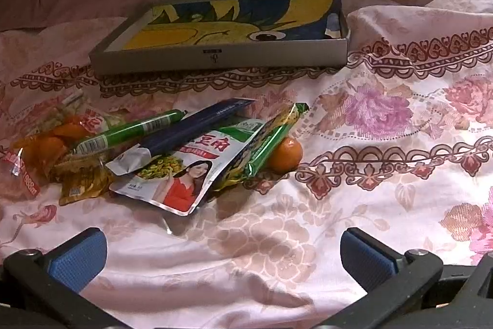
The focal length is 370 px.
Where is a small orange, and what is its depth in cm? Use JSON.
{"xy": [288, 154], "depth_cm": 32.5}
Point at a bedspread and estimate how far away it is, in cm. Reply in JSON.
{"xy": [461, 124], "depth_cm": 31.9}
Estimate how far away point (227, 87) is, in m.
0.445
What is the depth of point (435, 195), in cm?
26.7
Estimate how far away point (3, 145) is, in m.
0.440
